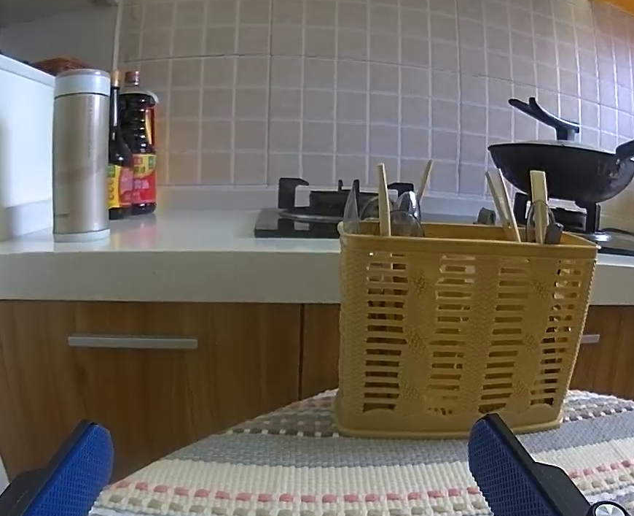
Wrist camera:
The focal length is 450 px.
point (96, 63)–point (604, 228) distance (cm): 136.9
point (184, 265) or point (517, 182) farther away: point (517, 182)
pixel of the yellow utensil basket: (463, 337)
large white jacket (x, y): Not found.
